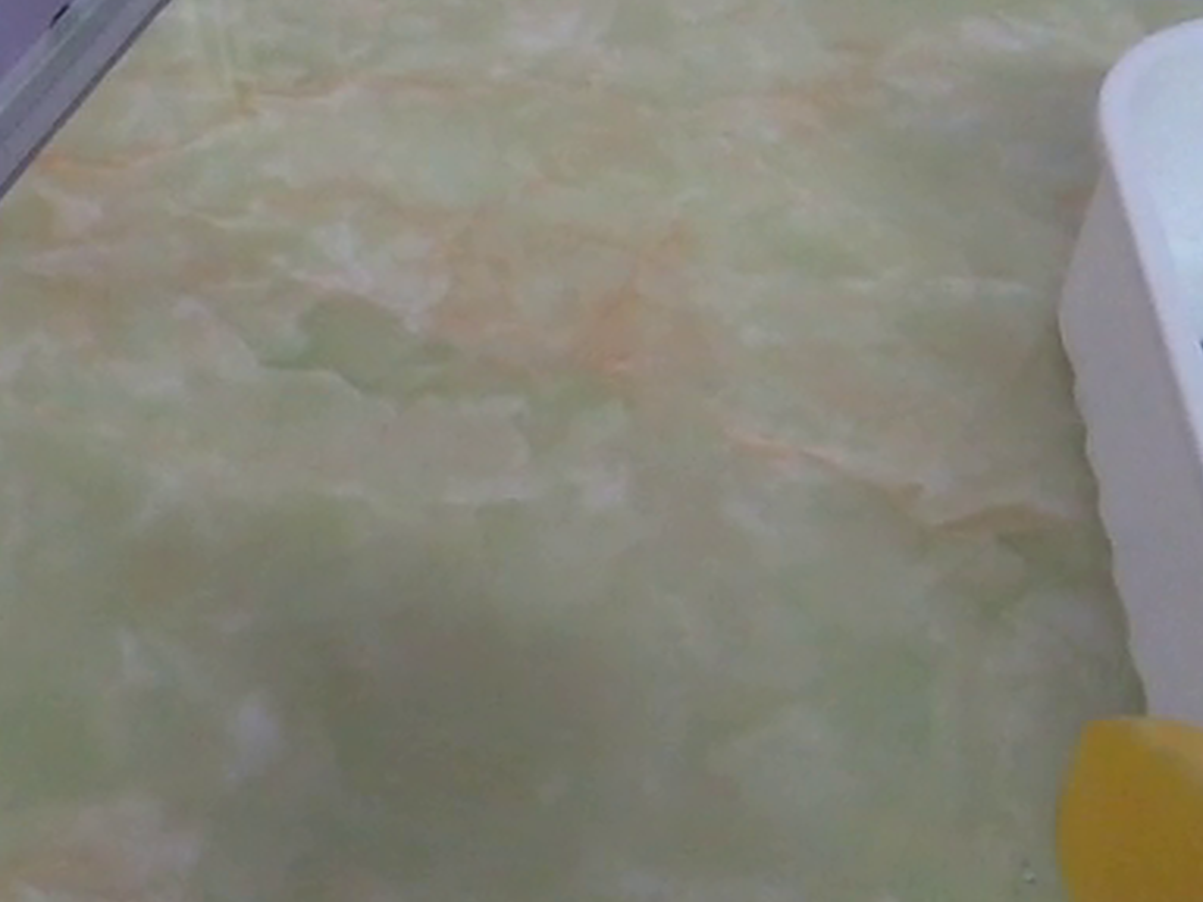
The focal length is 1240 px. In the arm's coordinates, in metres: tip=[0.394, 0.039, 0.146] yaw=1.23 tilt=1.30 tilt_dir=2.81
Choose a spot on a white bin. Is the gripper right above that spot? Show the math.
White bin: at (1182, 480)
Going straight down, the gripper lands: below the image
Gap right in the image ~ 0.118 m
Gap up in the image ~ 0.079 m
Image right, in the arm's axes = (cos(yaw), sin(yaw)) = (cos(1.23), sin(1.23)) = (0.334, 0.942)
Image up, in the arm's axes = (-sin(yaw), cos(yaw)) = (-0.942, 0.334)
Move = gap right * image right + gap up * image up = 0.118 * (0.334, 0.942) + 0.079 * (-0.942, 0.334) = (-0.035, 0.138) m
Target = tip + move = (0.394, 0.039) + (-0.035, 0.138) = (0.359, 0.177) m
Length of the move = sqrt((-0.035)**2 + 0.138**2) = 0.142 m
Lined up (within 0.02 m)? 0.142 >= 0.02, so no
